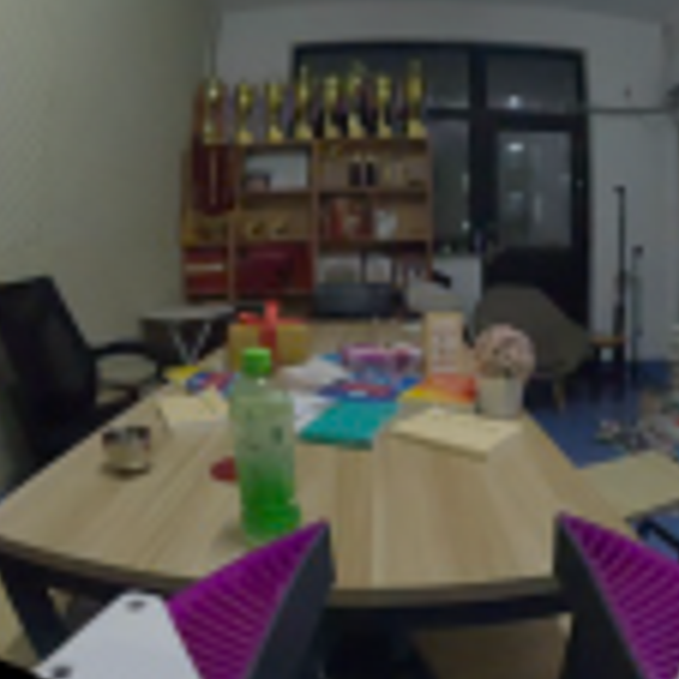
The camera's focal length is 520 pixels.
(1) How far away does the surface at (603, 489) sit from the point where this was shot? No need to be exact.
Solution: 1.2 m
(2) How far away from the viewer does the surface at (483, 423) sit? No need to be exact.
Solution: 0.9 m
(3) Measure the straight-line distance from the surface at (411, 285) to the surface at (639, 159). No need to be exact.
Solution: 2.2 m
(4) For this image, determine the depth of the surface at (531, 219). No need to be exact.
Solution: 3.7 m
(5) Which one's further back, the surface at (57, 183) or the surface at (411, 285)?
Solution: the surface at (411, 285)
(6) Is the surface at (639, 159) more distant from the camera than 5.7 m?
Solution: no
